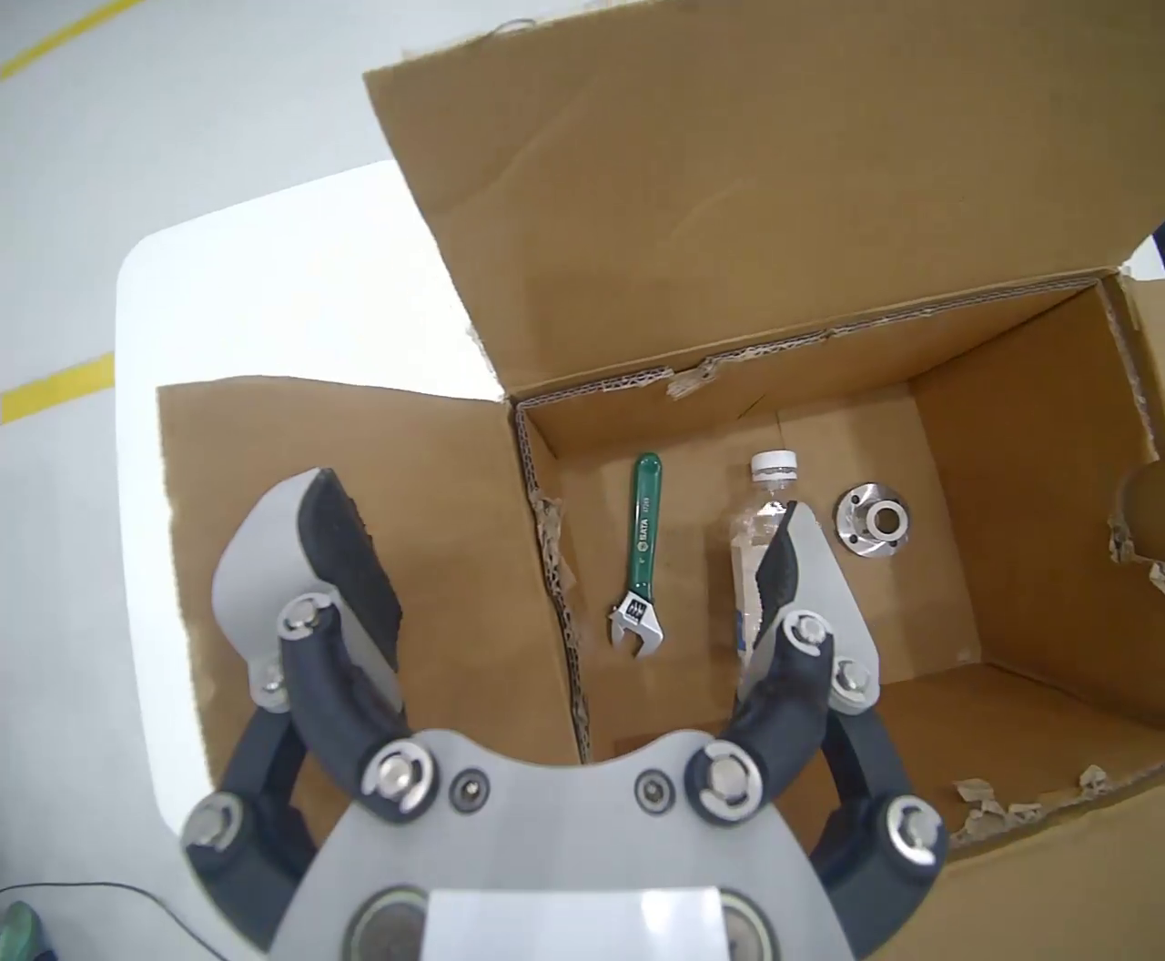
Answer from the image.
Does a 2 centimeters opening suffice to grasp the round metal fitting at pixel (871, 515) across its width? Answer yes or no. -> no
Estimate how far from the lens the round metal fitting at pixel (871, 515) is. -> about 31.6 centimeters
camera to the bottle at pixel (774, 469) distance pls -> about 30.4 centimeters
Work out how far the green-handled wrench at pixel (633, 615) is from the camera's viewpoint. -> about 32.4 centimeters
